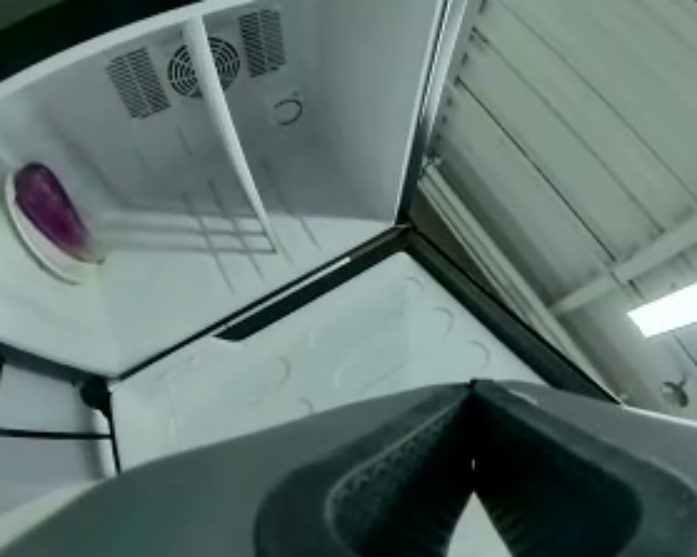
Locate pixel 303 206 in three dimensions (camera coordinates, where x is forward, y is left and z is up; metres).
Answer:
(0.507, 0.061, 0.094)

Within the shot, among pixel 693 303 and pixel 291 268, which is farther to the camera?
pixel 693 303

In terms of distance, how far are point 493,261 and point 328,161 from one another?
2.624 meters

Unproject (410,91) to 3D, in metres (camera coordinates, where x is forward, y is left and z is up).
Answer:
(0.306, -0.049, 0.165)

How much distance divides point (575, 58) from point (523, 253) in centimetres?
174.9

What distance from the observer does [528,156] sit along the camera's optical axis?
233.9 cm

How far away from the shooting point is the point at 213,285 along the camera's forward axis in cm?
47.1

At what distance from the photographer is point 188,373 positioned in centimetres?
42.0

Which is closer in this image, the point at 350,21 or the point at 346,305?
the point at 350,21

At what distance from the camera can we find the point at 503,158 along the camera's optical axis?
2.600 meters

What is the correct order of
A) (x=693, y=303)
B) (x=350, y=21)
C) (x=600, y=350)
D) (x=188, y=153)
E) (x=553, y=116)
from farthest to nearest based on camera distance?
(x=600, y=350) > (x=553, y=116) > (x=693, y=303) > (x=188, y=153) > (x=350, y=21)

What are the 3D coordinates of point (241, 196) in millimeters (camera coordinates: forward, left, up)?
(512, 145, 106)

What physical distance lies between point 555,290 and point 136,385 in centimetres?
309.1

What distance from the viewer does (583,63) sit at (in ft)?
5.086

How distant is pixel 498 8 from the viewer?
1855 millimetres

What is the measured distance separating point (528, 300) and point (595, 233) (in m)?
0.789

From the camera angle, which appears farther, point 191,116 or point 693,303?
point 693,303

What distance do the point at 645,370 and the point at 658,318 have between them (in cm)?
94.4

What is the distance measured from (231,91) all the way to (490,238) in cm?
310.7

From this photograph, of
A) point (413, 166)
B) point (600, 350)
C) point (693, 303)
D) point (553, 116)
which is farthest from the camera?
point (600, 350)

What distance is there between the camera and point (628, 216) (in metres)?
1.813

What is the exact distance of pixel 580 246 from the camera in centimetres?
231.1

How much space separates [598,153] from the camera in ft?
5.848
